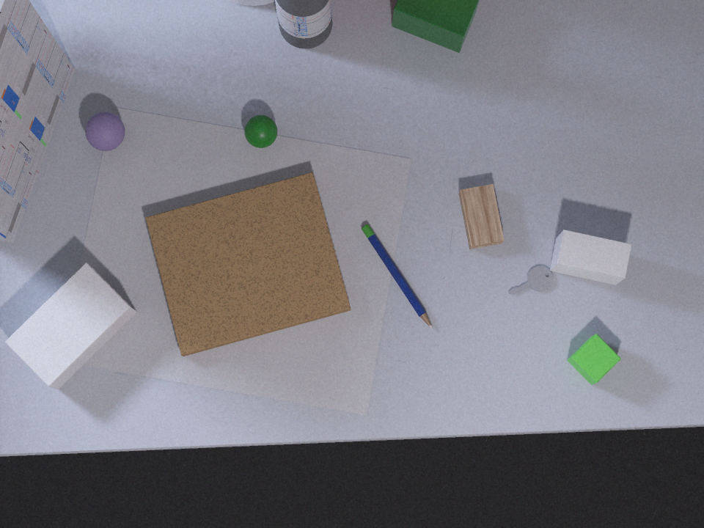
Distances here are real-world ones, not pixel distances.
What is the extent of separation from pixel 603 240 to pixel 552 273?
0.259 ft

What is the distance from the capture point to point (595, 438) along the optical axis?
247.1 centimetres

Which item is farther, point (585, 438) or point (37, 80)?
point (585, 438)

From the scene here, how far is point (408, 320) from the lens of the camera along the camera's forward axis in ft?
5.238

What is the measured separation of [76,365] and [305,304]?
251mm

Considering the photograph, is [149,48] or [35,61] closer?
[35,61]

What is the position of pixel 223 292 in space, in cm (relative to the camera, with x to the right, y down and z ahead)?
(-13.8, 3.0, 157.7)

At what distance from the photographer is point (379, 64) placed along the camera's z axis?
5.373 ft

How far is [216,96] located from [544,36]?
371 mm

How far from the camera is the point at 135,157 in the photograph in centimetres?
162.0

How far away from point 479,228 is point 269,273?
0.231 meters

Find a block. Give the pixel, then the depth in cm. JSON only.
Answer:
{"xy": [481, 216], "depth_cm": 159.1}

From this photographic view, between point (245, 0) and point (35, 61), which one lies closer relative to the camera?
point (35, 61)

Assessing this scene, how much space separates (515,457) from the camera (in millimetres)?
2466

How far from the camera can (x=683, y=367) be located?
5.217 ft

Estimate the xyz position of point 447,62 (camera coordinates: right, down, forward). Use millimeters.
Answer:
(106, -224, 1638)

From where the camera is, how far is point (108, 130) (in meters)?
1.582

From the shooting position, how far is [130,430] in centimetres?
157.8
